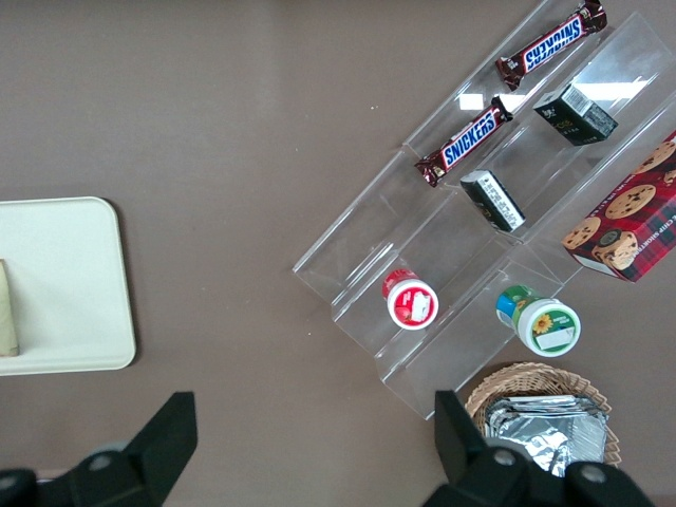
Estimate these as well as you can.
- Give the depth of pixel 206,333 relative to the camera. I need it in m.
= 0.618
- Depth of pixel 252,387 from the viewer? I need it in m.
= 0.631
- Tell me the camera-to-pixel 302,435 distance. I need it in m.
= 0.644
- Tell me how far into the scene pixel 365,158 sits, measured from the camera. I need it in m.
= 0.576
